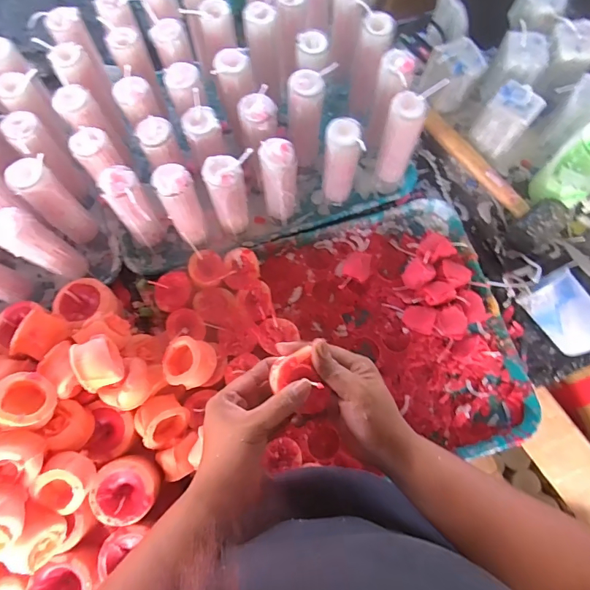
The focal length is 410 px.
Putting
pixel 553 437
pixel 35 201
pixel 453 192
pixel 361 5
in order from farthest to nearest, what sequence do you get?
pixel 553 437 → pixel 453 192 → pixel 361 5 → pixel 35 201

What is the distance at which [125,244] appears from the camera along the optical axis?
1.934 ft

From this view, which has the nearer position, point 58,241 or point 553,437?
point 58,241

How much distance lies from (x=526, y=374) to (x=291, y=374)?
373mm

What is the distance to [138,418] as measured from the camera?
1.543ft

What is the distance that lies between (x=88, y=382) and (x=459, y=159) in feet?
1.887

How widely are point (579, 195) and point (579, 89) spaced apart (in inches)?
5.81

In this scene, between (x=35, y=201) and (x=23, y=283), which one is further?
(x=23, y=283)

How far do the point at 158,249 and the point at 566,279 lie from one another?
1.793 feet

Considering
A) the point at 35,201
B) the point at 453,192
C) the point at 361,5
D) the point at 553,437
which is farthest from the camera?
the point at 553,437

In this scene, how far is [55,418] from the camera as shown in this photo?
44.7 cm

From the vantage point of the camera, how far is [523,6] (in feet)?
2.000

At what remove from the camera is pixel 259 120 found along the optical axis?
471 millimetres

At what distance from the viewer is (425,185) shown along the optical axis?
0.635m

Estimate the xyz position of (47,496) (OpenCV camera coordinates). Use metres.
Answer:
(-0.254, 0.207, 0.424)

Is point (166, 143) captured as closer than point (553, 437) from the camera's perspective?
Yes

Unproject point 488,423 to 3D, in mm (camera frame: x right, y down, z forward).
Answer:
(255, 169, 546)

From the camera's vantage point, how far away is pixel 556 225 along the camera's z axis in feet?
1.866

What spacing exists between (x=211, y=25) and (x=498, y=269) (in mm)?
505

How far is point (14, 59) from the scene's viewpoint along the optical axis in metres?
0.509

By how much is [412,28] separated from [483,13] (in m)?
0.105

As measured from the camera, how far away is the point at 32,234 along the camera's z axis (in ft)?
1.468

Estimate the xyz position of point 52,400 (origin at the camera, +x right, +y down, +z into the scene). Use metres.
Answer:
(-0.252, 0.110, 0.431)
